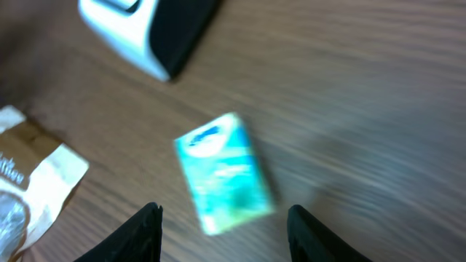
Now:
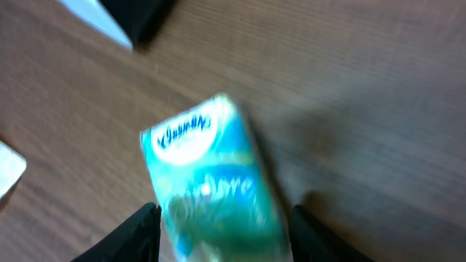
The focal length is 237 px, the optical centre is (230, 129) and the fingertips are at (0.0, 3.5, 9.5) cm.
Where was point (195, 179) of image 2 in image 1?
[213, 167]
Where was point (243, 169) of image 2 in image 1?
[243, 159]
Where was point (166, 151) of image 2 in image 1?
[193, 150]
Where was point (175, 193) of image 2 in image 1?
[199, 176]
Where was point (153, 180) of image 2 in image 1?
[186, 169]
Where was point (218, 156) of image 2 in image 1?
[228, 151]
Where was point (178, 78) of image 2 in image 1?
[200, 101]
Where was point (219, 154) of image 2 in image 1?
[228, 150]
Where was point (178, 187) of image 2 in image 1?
[201, 172]
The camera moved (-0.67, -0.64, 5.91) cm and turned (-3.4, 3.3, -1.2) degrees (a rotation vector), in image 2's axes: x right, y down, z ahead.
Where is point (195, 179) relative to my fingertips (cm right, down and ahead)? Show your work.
Same point in image 1: (213, 167)
Lens distortion: small
Corrected for the turn = (213, 167) rotated by (3.4, -3.3, 1.2) degrees = (199, 152)
Parallax in y = 152 - 179 = -27 px
Pixels from centre = 152 - 129 = 23 px
Depth = (focal length × move down - pixels from centre × move ahead) / parallax = (237 × (-0.64) - 23 × 5.91) / (-27) = (-151.68 - 135.93) / (-27) = -287.61 / (-27) = 10.7 cm
Right of the camera = (x - centre x) × depth / focal length = (195 - 230) × 10.7 / 237 = -1.6 cm
Down from the camera = (y - centre y) × depth / focal length = (179 - 129) × 10.7 / 237 = 2.3 cm
From the fingertips = (right, down, depth) - fingertips = (-1.6, 2.3, 10.7) - (0.0, 3.5, 9.5) = (-1.6, -1.2, 1.2) cm
Between the fingers? no
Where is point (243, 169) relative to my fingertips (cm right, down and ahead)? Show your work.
Same point in image 1: (243, 159)
Lens distortion: small
Corrected for the turn = (243, 159) rotated by (3.4, -3.3, 1.2) degrees = (229, 145)
Parallax in y = 145 - 169 = -24 px
Pixels from centre = 145 - 129 = 16 px
Depth = (focal length × move down - pixels from centre × move ahead) / parallax = (237 × (-0.64) - 16 × 5.91) / (-24) = (-151.68 - 94.56) / (-24) = -246.24 / (-24) = 10.3 cm
Right of the camera = (x - centre x) × depth / focal length = (243 - 230) × 10.3 / 237 = 0.6 cm
Down from the camera = (y - centre y) × depth / focal length = (169 - 129) × 10.3 / 237 = 1.7 cm
From the fingertips = (right, down, depth) - fingertips = (0.6, 1.7, 10.3) - (0.0, 3.5, 9.5) = (0.6, -1.8, 0.8) cm
Between the fingers? maybe
